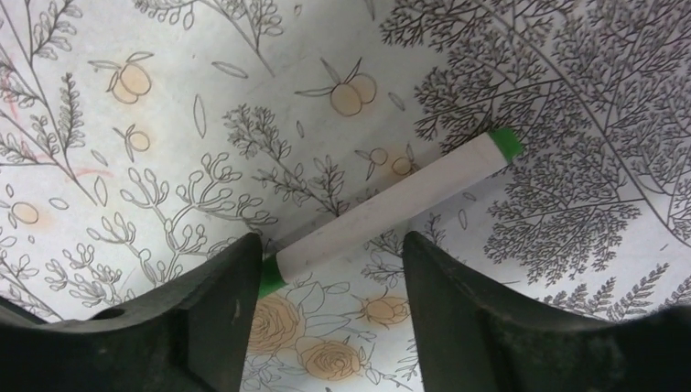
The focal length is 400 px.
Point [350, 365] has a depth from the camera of 187 mm.
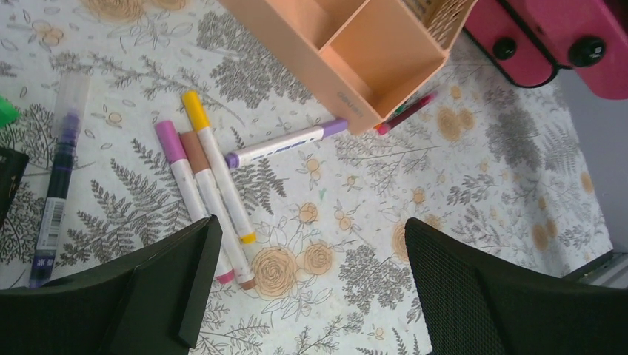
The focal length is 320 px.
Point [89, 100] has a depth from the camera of 212 mm.
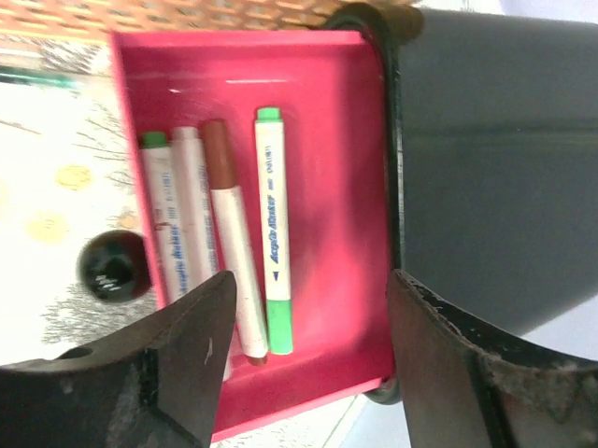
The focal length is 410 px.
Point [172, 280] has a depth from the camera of 167 mm.
